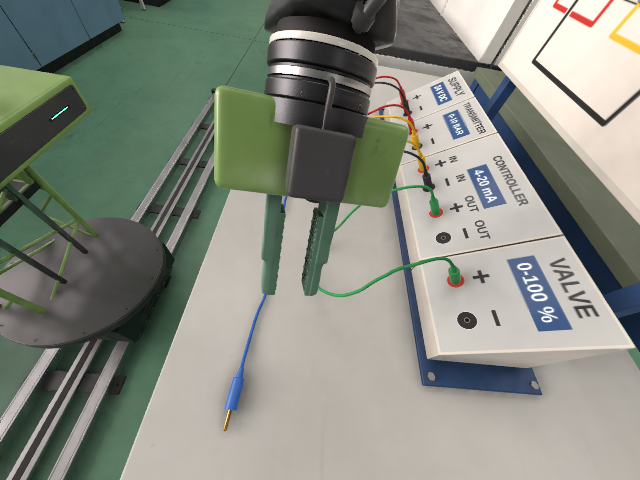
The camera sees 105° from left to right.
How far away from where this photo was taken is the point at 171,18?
2967mm

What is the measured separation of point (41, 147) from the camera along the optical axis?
0.512 metres

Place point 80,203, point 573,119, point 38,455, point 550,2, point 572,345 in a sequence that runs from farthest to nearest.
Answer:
point 80,203
point 38,455
point 550,2
point 573,119
point 572,345

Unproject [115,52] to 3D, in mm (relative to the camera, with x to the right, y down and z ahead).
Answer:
(-1910, -1751, 2311)

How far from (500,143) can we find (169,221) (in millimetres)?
1446

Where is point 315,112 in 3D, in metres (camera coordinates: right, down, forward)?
(-0.002, -0.064, 0.125)

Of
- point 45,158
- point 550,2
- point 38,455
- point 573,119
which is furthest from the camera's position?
point 45,158

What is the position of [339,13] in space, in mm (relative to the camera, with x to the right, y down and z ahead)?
(9, -101, 110)

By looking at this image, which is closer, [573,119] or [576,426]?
[576,426]

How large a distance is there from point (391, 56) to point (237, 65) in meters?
2.221

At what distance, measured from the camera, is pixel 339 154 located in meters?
0.125

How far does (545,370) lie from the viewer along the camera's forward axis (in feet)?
1.115

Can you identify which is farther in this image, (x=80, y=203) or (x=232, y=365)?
(x=80, y=203)

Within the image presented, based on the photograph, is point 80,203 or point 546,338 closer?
point 546,338

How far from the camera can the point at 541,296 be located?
28.2 cm

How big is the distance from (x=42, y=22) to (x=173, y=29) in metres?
1.328

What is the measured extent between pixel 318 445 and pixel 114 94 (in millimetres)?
2678

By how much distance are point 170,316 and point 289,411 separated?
1005mm

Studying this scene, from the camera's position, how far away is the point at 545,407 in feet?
1.026

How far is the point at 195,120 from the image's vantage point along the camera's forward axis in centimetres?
181.3

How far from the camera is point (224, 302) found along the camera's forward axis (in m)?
0.333

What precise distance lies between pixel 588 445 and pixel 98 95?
2.906 m

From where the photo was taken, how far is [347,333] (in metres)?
0.332
